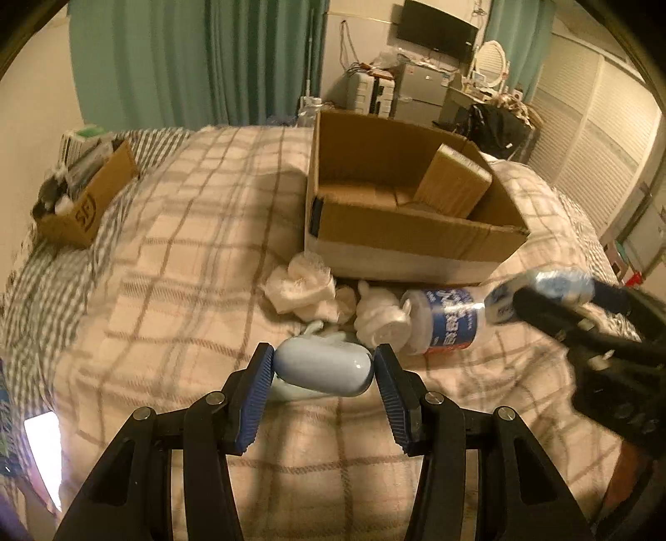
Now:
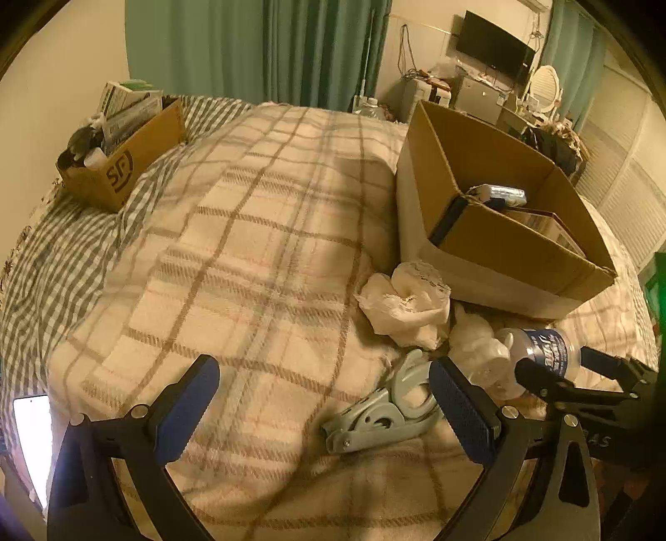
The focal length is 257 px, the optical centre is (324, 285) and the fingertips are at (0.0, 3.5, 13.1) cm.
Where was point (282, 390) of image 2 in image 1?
[205, 355]
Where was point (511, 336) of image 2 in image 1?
[408, 302]
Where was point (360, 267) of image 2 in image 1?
[264, 264]
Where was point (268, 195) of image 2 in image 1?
[196, 221]
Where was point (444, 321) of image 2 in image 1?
[333, 296]
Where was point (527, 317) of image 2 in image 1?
[441, 284]
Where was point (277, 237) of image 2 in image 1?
[202, 253]
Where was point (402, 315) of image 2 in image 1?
[291, 295]
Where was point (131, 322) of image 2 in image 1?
[109, 327]
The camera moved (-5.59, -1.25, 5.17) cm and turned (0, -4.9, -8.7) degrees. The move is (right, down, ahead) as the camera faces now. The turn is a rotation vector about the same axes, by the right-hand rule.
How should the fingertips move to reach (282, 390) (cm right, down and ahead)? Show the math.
Same point in image 1: (205, 355)
Lens distortion: too large to triangulate
Estimated depth: about 12.4 cm
Right of the camera: about -2.2 cm
Down from the camera: about 5.4 cm
Offset = (right, down, depth) - fingertips = (-2.2, 5.4, 12.4) - (0.0, 3.5, 13.1) = (-2.2, 1.9, -0.7) cm
Would the fingertips close on that exact spot? maybe
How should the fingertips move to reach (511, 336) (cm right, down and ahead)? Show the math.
Same point in image 1: (408, 302)
Lens distortion: too large to triangulate
Estimated depth: about 15.5 cm
Right of the camera: about 14.4 cm
Down from the camera: about 4.0 cm
Offset = (right, down, depth) - fingertips = (14.4, 4.0, 15.5) - (0.0, 3.5, 13.1) = (14.4, 0.5, 2.4) cm
Would the fingertips close on that exact spot? no
